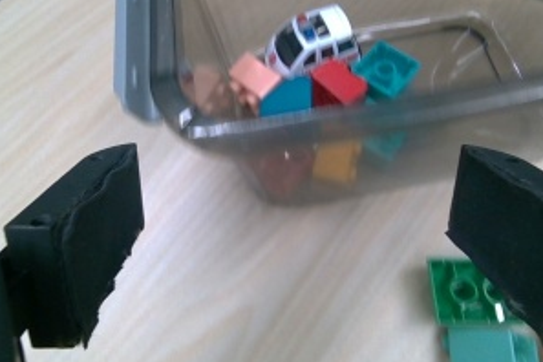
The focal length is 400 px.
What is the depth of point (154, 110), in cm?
17.6
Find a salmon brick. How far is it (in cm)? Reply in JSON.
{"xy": [253, 77], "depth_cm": 25.4}
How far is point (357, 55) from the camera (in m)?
0.27
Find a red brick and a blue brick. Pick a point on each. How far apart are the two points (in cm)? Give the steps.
Red brick: pixel (340, 86), depth ~ 24.3 cm
Blue brick: pixel (289, 95), depth ~ 24.5 cm
Difference in the image plane ~ 3.2 cm
Depth difference = 24.5 - 24.3 = 0.2 cm
Distance = sqrt(difference in the image plane**2 + depth difference**2) = sqrt(3.2**2 + 0.2**2) = 3.2 cm
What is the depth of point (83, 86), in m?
0.31
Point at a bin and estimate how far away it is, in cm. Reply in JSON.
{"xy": [176, 37], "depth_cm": 15.6}
